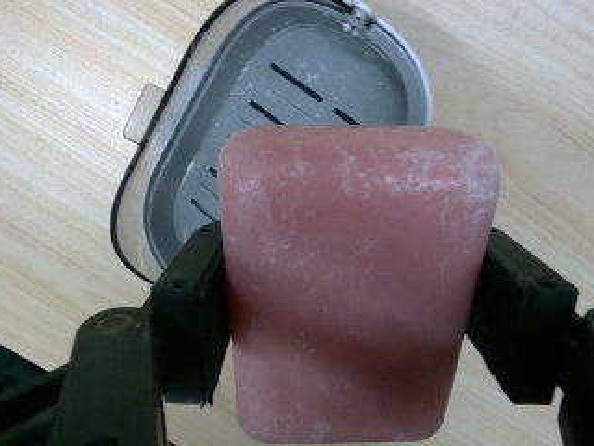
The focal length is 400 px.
how far between the spot at <32, 162> and the grey slotted soap dish near <288, 101>
14.8 cm
Let me know whether the grey slotted soap dish near <288, 101> is farther from the camera than 20 cm.
no
Which sits in front relative to the camera, the spot at <32, 162> or the spot at <253, 77>?
the spot at <253, 77>
